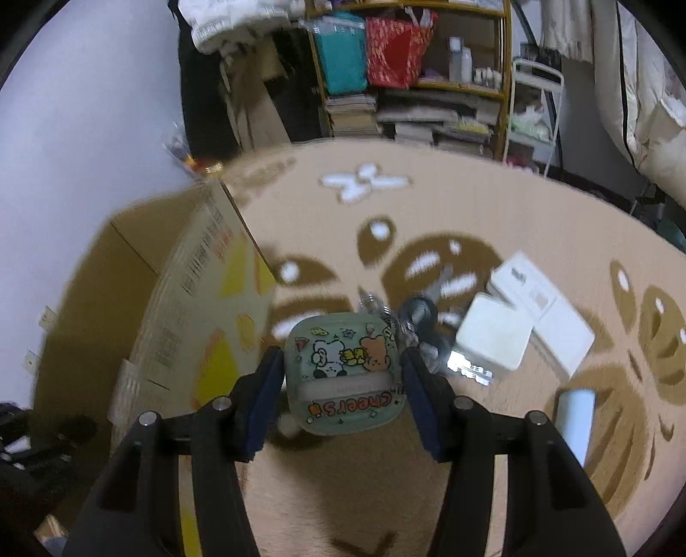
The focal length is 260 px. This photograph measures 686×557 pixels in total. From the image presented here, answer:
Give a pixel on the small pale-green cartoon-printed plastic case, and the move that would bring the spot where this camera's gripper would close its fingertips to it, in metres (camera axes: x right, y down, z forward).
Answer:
[345, 371], offset (0.000, -0.001, -0.024)

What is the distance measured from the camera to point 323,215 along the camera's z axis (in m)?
0.271

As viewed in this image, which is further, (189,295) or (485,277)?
(485,277)

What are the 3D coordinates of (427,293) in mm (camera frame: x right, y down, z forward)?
(66, 7, 201)

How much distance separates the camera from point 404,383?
0.337ft

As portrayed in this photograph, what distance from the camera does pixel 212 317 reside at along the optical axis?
129 mm

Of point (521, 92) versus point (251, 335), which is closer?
point (251, 335)

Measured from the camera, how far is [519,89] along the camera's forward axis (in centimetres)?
60.6

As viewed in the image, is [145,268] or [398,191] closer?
[145,268]

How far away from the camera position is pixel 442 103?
759mm

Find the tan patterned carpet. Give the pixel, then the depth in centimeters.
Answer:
(515, 223), 23.5 centimeters

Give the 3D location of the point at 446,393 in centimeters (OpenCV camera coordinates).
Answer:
(3.6, 3.8, 8.0)

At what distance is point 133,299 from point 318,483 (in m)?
0.225

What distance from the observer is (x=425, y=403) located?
79 mm

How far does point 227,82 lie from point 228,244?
919mm

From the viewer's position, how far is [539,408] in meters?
0.134

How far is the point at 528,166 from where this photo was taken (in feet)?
2.648

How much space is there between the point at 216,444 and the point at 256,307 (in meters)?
0.134

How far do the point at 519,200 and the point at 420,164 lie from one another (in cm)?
14.0
